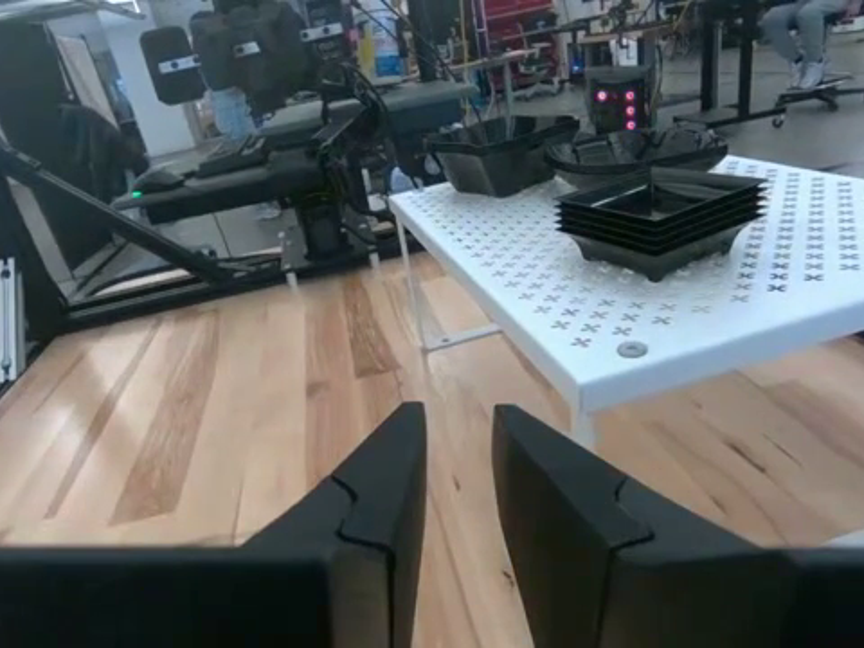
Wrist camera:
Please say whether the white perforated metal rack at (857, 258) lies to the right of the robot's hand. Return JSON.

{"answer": true}

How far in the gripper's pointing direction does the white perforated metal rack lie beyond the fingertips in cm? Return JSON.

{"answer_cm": 12.7}

